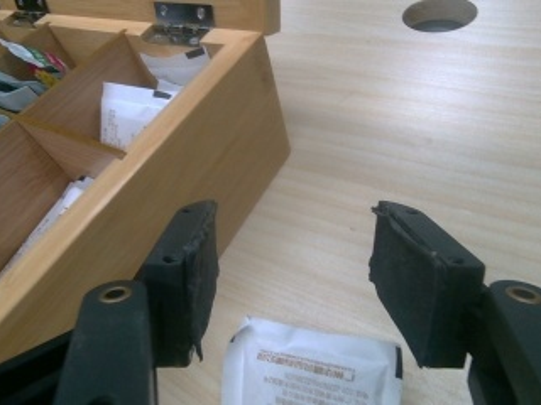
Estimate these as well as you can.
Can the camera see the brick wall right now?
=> No
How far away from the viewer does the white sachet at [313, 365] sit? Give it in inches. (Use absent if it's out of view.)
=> 5.1 inches
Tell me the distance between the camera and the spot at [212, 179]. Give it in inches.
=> 6.1 inches
